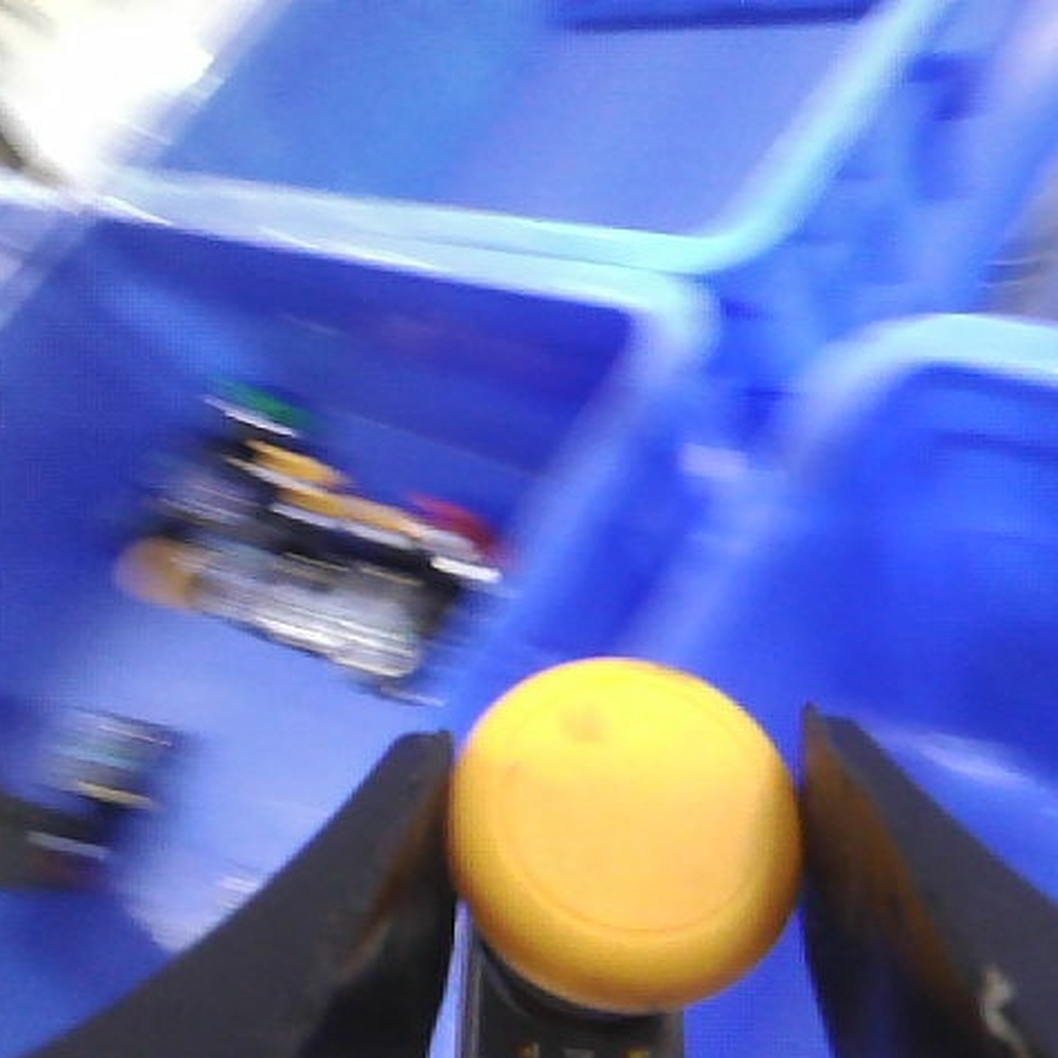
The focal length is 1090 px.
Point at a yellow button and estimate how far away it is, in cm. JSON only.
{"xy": [624, 829], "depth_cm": 9.9}
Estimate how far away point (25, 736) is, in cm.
57.0
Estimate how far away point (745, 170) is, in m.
0.57
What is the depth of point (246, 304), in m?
0.52
